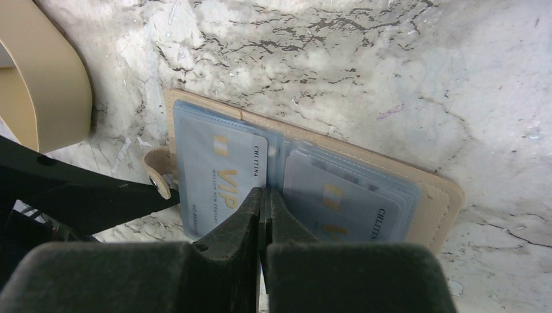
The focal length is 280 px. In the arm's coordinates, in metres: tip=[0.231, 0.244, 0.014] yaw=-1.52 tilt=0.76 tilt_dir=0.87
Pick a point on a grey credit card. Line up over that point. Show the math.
Grey credit card: pixel (344, 212)
Where the gripper would land: (271, 189)
Gap right in the image ≈ 0.043 m
Gap up in the image ≈ 0.005 m (measured parallel to the ground, though from here the point appears below the landing spot)
Image right, in the arm's axes = (cos(yaw), sin(yaw)) = (cos(-1.52), sin(-1.52)) = (0.051, -0.999)
Image up, in the arm's axes = (-sin(yaw), cos(yaw)) = (0.999, 0.051)
Move = gap right · image right + gap up · image up = 0.043 · (0.051, -0.999) + 0.005 · (0.999, 0.051) = (0.007, -0.043) m
Target = tip + move = (0.231, 0.244) + (0.007, -0.043) = (0.238, 0.201) m
Length of the move = √(0.007² + (-0.043)²) = 0.044 m
Lined up to begin with (within 0.02 m)? 0.044 ≥ 0.02, so no
